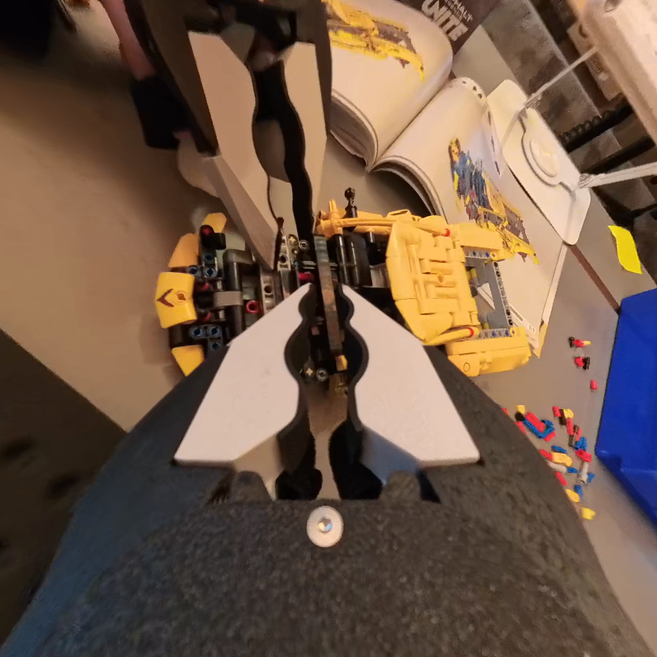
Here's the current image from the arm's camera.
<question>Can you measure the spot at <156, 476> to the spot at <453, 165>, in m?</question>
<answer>Taking depth into account, the spot at <156, 476> and the spot at <453, 165> are 0.314 m apart.</answer>
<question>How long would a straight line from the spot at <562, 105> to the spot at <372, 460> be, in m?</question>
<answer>From the spot at <562, 105> to the spot at <372, 460> it is 3.420 m.</answer>
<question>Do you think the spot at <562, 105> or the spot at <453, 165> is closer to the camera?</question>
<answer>Between the spot at <453, 165> and the spot at <562, 105>, the nearer to the camera turns out to be the spot at <453, 165>.</answer>
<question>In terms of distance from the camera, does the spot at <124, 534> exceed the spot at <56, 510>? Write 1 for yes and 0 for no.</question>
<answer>0</answer>
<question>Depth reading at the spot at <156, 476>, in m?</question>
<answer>The spot at <156, 476> is at a depth of 0.062 m.</answer>
